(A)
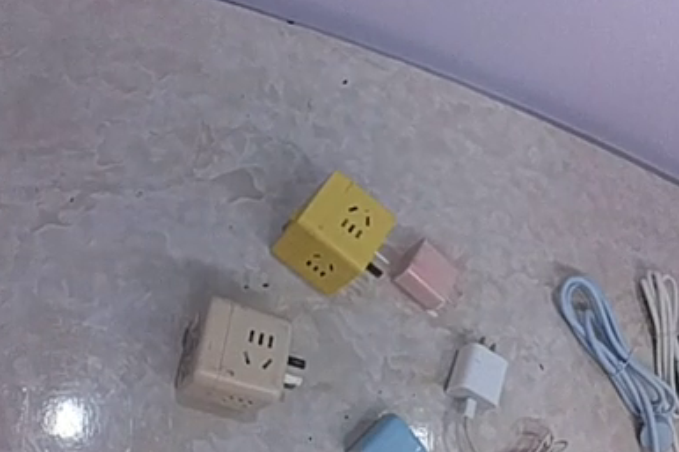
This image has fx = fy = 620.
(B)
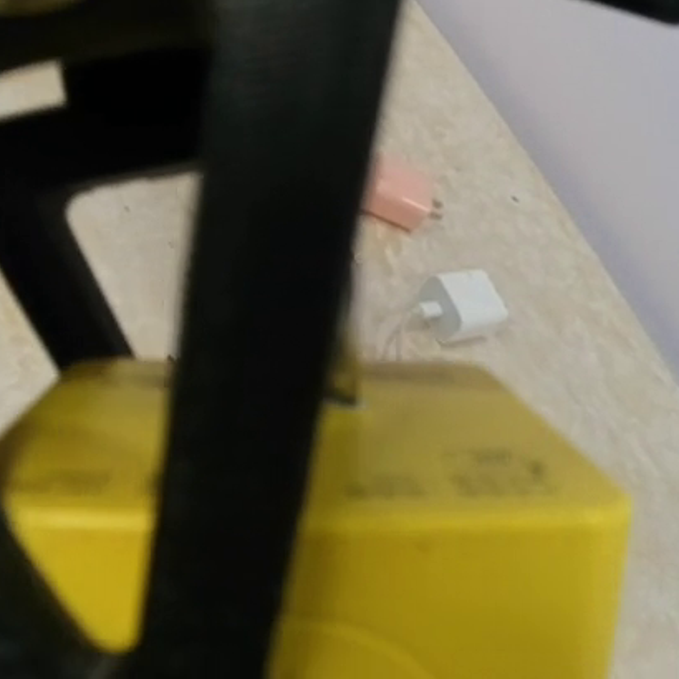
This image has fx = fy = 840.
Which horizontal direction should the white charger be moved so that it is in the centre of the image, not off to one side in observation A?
left

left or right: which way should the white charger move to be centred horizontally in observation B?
left

